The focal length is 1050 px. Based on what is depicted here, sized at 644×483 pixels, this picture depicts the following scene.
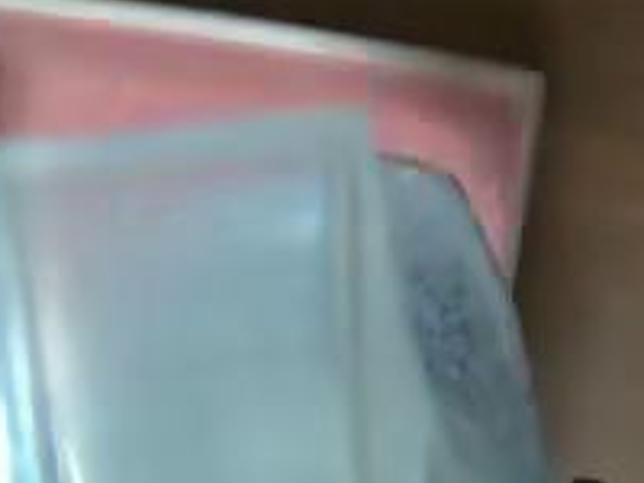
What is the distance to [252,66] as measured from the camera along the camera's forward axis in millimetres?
283

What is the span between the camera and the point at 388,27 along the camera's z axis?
1.124 ft

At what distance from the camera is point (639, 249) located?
32.5cm

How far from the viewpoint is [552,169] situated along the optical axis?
1.087 ft

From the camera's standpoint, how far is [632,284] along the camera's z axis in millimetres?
325

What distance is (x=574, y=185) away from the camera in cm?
33.0

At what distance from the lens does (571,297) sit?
0.328 m
